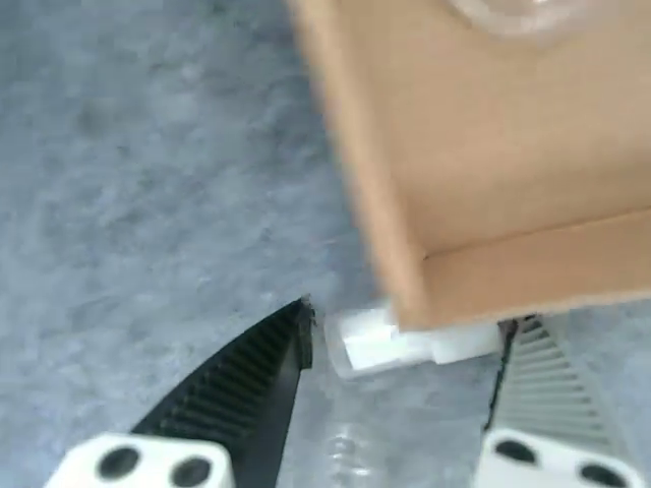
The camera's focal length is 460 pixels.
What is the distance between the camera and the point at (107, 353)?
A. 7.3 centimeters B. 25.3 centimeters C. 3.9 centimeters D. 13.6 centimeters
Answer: D.
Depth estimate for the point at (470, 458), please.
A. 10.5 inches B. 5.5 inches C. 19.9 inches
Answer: B.
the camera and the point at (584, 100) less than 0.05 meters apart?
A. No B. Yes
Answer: A.
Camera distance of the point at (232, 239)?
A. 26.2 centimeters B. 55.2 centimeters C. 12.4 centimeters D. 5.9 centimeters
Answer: C.
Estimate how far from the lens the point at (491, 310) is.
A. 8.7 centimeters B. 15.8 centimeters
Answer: A.
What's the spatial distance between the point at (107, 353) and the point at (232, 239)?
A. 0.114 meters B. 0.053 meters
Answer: B.
